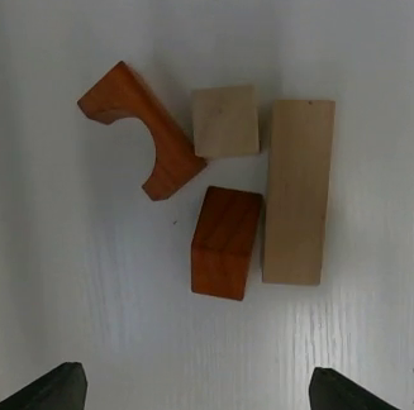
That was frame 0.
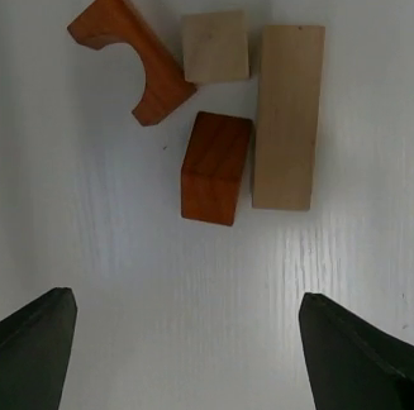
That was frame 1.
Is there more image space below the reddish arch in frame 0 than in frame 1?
no
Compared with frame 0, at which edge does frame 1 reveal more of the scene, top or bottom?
bottom
